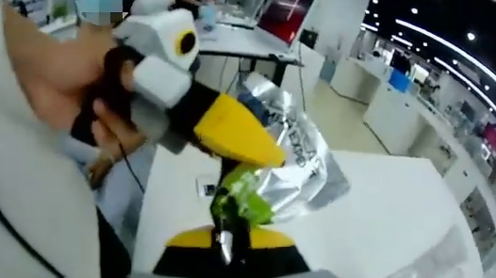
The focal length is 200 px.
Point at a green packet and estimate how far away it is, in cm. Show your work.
Location: (241, 181)
Opposite edges: (241, 216), (250, 165)
Size in the image = √((250 − 241)² + (216 − 165)²) = 52 px
Actual size ≈ 2.9 cm
Distance from the camera = focal length × actual size / size in the image = 200 × 2.9 / 52 = 11.2 cm
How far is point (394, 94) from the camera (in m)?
1.91
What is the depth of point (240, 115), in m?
0.10
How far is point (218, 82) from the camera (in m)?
1.84
